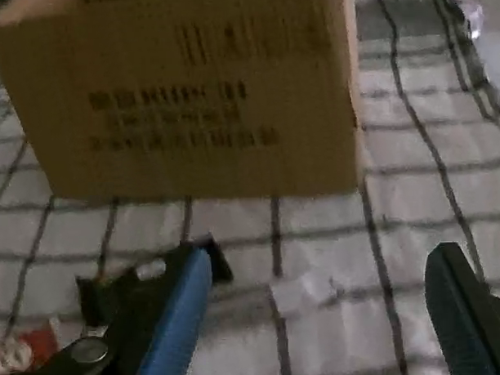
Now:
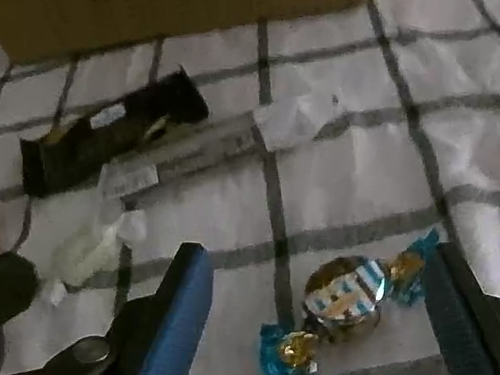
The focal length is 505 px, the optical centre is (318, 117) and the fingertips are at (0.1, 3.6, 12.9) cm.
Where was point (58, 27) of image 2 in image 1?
[104, 177]
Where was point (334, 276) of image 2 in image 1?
out of view
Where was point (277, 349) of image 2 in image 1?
out of view
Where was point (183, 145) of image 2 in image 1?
[216, 306]
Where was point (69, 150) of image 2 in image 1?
[119, 294]
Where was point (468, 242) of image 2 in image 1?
out of view
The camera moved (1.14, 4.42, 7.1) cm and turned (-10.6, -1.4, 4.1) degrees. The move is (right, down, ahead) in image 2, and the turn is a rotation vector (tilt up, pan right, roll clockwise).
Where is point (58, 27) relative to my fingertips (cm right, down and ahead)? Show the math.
In image 1: (104, 177)
Lens distortion: too large to triangulate
Depth by eye: about 26.6 cm
Right of the camera: about -15.3 cm
Down from the camera: about -5.3 cm
From the fingertips = (right, down, depth) - fingertips = (-15.3, -5.3, 26.6) - (0.1, 3.6, 12.9) = (-15.4, -8.9, 13.7) cm
Between the fingers? no
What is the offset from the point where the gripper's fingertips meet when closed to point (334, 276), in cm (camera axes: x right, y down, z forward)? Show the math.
In image 1: out of view, so can't triangulate
Depth by eye: about 14.2 cm
Right of the camera = (x - centre x) * depth / focal length = (334 - 318) * 14.2 / 505 = 0.4 cm
Down from the camera = (y - centre y) * depth / focal length = (276 - 117) * 14.2 / 505 = 4.5 cm
From the fingertips = (right, down, depth) - fingertips = (0.4, 4.5, 14.2) - (0.1, 3.6, 12.9) = (0.3, 0.9, 1.3) cm
Between the fingers? maybe
